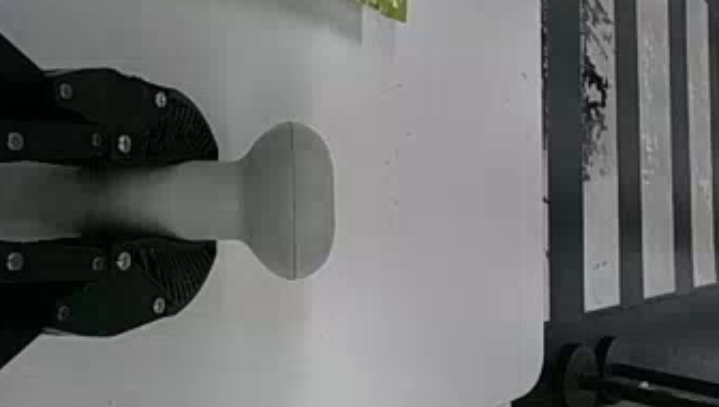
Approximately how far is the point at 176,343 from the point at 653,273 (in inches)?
122.87

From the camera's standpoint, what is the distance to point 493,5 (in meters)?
0.447

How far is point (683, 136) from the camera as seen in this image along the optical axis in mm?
3187

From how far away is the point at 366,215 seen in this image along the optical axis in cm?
33.9

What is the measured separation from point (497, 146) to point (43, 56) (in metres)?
0.361

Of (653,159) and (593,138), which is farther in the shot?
(653,159)

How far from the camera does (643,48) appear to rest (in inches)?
109.00

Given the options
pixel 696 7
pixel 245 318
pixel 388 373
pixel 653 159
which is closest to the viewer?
pixel 245 318

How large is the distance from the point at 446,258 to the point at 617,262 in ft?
7.910

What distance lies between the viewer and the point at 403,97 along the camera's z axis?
36.5 centimetres

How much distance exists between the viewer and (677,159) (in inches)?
121.34

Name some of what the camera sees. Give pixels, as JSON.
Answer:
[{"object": "scanner", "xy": [292, 202]}]

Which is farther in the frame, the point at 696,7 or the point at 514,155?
the point at 696,7

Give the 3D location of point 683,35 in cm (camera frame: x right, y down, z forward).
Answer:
(233.5, -121.3, 329.2)

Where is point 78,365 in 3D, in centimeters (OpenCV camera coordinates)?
(-13.5, 7.8, 22.4)

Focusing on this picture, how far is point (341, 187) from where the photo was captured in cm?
32.5

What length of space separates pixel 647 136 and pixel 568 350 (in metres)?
1.496

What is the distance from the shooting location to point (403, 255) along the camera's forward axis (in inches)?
14.23
